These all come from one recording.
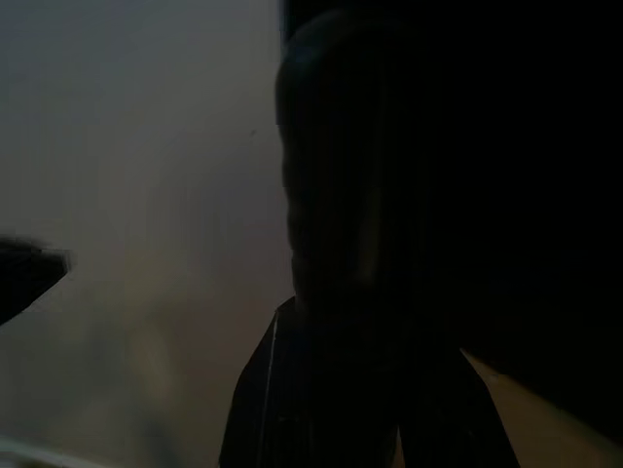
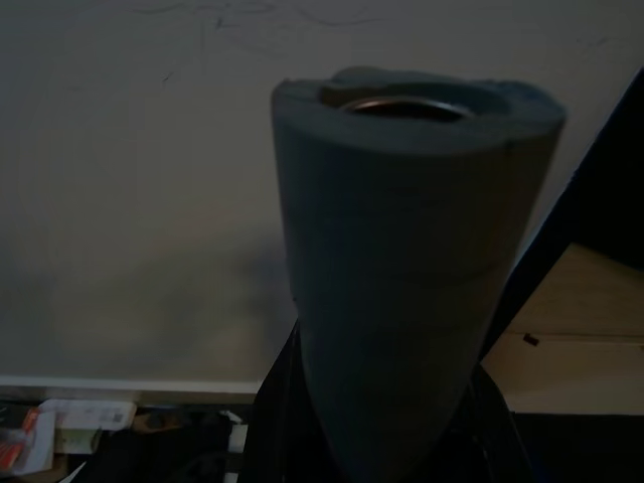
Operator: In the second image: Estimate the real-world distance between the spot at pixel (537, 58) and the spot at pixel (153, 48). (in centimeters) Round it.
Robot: Just about 23 centimeters.
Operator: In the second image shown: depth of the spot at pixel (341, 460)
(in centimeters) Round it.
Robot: Around 7 centimeters.
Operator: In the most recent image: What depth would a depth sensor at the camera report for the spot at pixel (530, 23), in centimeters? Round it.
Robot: 23 centimeters or so.
